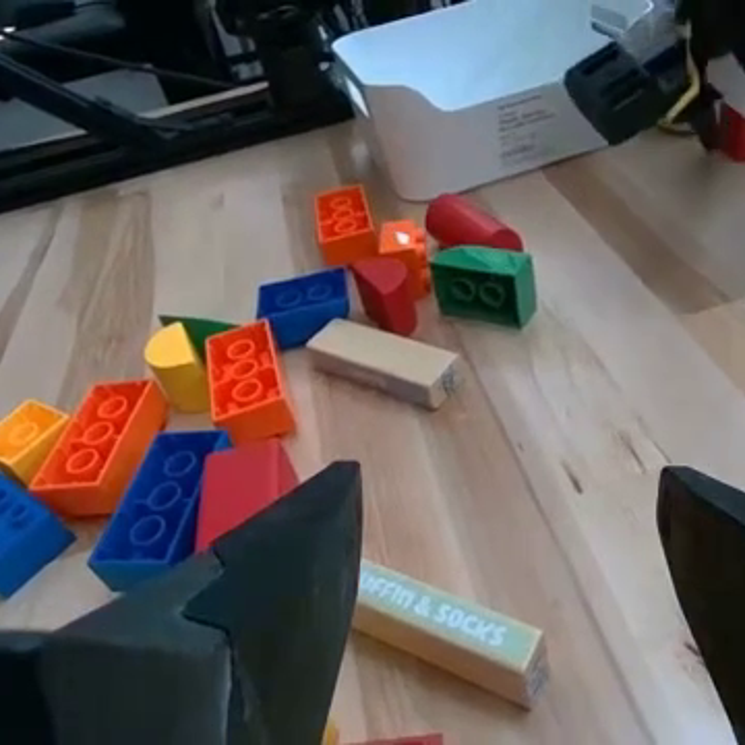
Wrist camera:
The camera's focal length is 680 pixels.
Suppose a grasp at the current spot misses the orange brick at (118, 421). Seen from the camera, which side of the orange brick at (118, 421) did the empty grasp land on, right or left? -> right
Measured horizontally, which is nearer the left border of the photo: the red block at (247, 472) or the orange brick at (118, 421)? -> the orange brick
